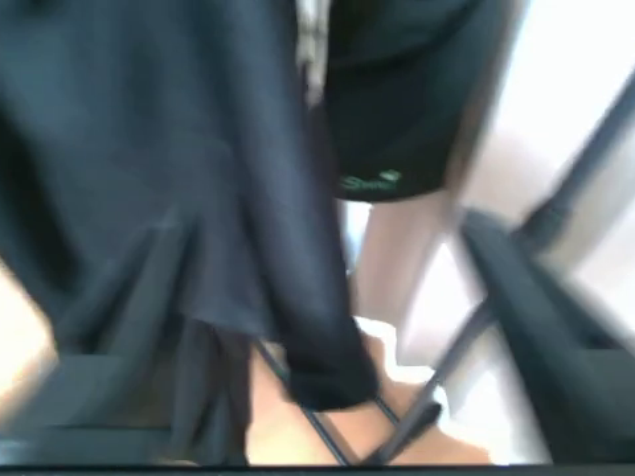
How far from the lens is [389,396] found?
1020 mm

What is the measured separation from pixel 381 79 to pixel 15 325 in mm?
1030

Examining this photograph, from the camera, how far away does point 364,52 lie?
21.08 inches

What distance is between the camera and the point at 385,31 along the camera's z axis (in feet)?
1.713

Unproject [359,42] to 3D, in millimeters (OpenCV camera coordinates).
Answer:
(51, -242, 529)

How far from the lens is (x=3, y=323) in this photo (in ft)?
3.283

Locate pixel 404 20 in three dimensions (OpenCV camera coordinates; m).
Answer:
(0.104, -0.262, 0.515)

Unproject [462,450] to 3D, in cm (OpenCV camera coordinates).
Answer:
(32.3, 47.4, 95.8)

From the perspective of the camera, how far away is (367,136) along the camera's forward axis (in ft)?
1.945

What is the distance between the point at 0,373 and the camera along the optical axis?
927 mm

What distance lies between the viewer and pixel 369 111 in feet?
1.882

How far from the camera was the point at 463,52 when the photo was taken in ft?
1.742

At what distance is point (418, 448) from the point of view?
0.945m

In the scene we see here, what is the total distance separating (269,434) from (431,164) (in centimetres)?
68.5
